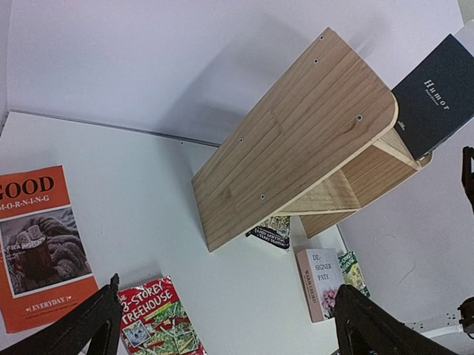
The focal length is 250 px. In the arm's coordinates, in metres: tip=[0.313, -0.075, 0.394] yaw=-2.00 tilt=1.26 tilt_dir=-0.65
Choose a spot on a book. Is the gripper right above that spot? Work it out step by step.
Book: pixel (47, 277)
Spot straight below the gripper: (102, 334)
Gap right in the picture ~ -0.113 m
Gap up in the picture ~ 0.059 m
Picture right, in the arm's axes = (cos(yaw), sin(yaw)) = (cos(-2.00), sin(-2.00)) = (-0.416, -0.909)
Picture up, in the arm's axes = (-sin(yaw), cos(yaw)) = (0.909, -0.416)
Move = gap right * picture right + gap up * picture up = -0.113 * (-0.416, -0.909) + 0.059 * (0.909, -0.416) = (0.101, 0.078) m
Target = tip + move = (0.313, -0.075) + (0.101, 0.078) = (0.414, 0.003) m
Length of the move = sqrt(0.101**2 + 0.078**2) = 0.128 m
Lined up (within 0.02 m)? 0.128 >= 0.02, so no
